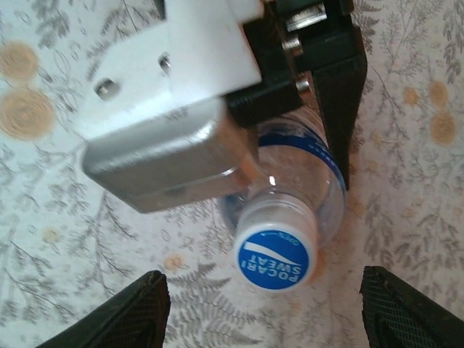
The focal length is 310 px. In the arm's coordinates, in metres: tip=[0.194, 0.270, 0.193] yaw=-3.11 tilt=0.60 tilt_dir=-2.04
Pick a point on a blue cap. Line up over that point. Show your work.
Blue cap: pixel (275, 260)
Going straight down, the gripper lands at: (252, 272)
Error right in the image ~ 0.007 m
Error up in the image ~ 0.005 m
Image right, in the arm's axes = (cos(yaw), sin(yaw)) = (cos(-3.11), sin(-3.11)) = (-1.000, -0.032)
Image up, in the arm's axes = (-sin(yaw), cos(yaw)) = (0.032, -1.000)
Move = error right * image right + error up * image up = 0.007 * (-1.000, -0.032) + 0.005 * (0.032, -1.000) = (-0.007, -0.005) m
Goal = tip + move = (0.194, 0.270) + (-0.007, -0.005) = (0.187, 0.265) m
Length of the move = sqrt((-0.007)**2 + (-0.005)**2) = 0.009 m
Lined up already (within 0.02 m)? 0.009 < 0.02, so yes
